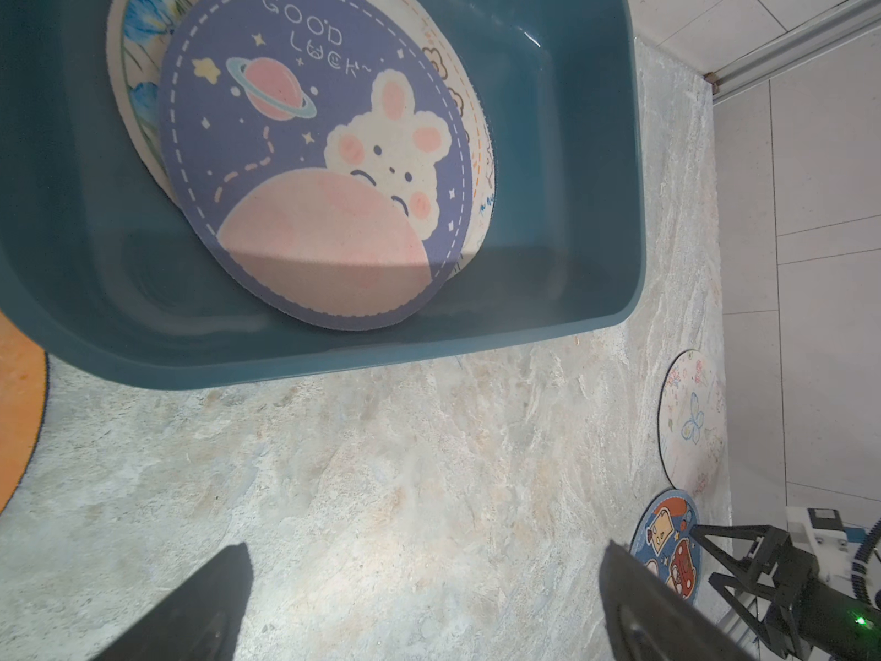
From the viewpoint of the camera, is the orange coaster at (x=2, y=409) to the right or left of the navy cartoon coaster at (x=317, y=155)? Left
Looking at the picture, is the navy cartoon coaster at (x=317, y=155) down or up from the orange coaster at (x=2, y=409)? Just say which. Up
After a forward step of 0.08m, would the gripper's fingertips sit short of the navy cartoon coaster at (x=317, y=155)? Yes or no? Yes
